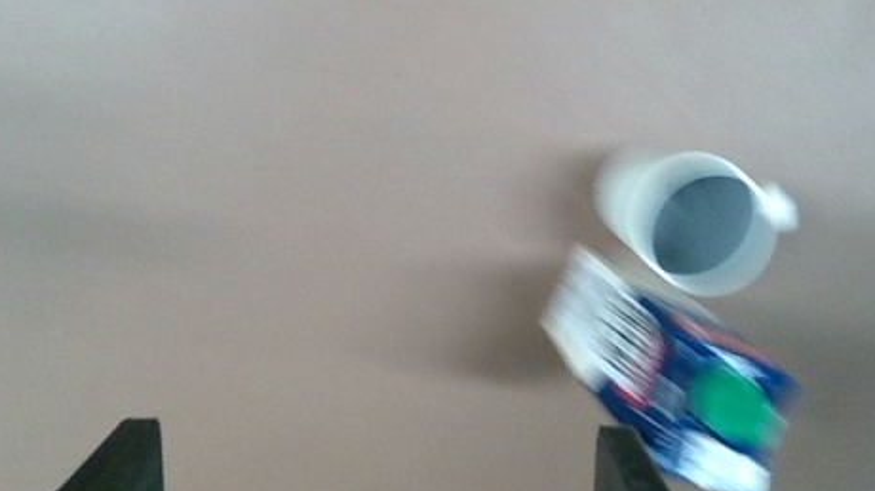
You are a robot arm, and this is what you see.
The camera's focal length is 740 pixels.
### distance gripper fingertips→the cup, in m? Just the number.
0.437

